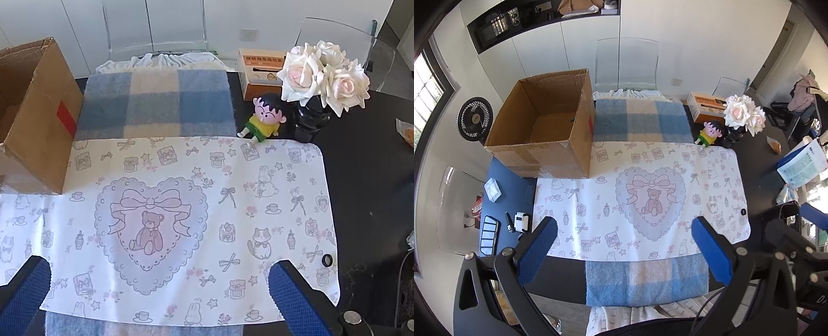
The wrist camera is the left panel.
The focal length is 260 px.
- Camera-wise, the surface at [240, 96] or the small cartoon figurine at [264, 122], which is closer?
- The small cartoon figurine at [264, 122]
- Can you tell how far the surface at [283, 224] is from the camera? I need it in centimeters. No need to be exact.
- Approx. 53 centimeters
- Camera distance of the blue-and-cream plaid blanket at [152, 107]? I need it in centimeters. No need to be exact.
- Approx. 63 centimeters
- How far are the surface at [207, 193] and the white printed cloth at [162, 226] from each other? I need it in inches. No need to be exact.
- Approx. 4 inches
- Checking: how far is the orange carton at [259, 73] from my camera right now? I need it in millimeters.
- Approx. 625 millimeters
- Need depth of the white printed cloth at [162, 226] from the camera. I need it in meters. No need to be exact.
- Approx. 0.50 meters
